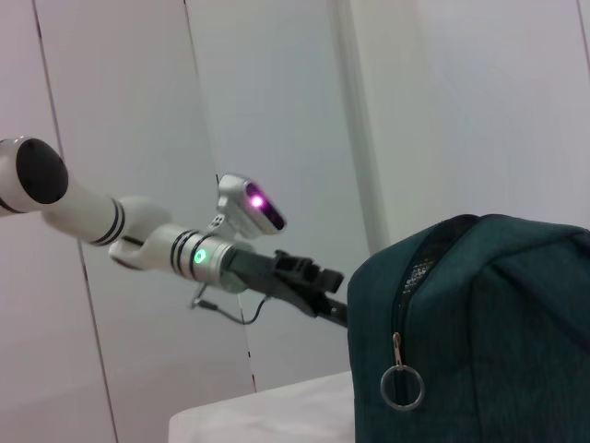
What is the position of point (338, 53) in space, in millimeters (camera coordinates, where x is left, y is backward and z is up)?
(-87, -1299, 394)

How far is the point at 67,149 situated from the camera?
135.4 centimetres

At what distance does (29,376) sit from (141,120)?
0.675 metres

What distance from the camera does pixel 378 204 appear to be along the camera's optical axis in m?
1.285

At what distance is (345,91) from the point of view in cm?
130.5

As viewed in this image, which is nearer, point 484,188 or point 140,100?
point 484,188

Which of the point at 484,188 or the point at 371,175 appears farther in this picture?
the point at 371,175

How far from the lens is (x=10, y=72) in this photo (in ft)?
4.441

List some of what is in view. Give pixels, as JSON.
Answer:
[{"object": "bag", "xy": [470, 332]}]

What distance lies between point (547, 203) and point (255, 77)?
76.6 cm

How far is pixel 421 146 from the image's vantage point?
1.043m

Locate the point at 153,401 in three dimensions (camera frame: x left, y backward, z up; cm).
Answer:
(36.5, -138.9, -43.9)

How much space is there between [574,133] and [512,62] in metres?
0.144

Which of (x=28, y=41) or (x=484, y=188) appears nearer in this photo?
(x=484, y=188)

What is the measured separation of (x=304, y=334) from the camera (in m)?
1.375

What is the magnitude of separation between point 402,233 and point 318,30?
506 mm

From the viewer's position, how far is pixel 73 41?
1.331m

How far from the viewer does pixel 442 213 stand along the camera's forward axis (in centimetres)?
101.6
